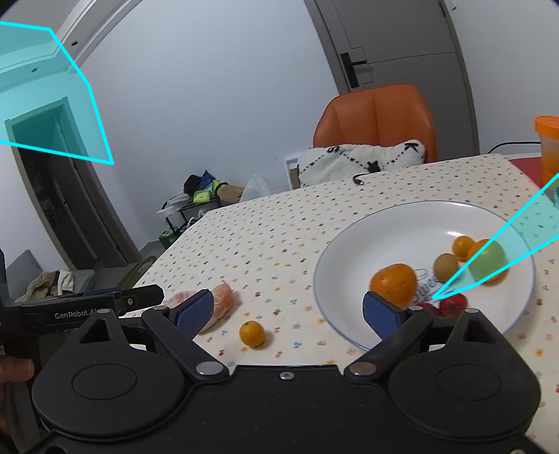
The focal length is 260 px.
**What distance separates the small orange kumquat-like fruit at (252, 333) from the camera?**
22.8 cm

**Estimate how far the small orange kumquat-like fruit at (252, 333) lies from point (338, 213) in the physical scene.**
25.2 cm

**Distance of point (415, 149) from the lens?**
70.5 cm

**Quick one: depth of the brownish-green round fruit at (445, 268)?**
20.0 cm

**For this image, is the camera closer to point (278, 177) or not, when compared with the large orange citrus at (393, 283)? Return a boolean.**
false

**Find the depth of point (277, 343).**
23.1 cm

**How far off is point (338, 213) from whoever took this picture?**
41.6 cm

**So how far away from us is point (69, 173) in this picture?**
211.2 cm

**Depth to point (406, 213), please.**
28.2 cm

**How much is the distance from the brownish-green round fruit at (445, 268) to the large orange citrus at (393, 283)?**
5.9 cm

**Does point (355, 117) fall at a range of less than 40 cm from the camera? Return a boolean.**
false

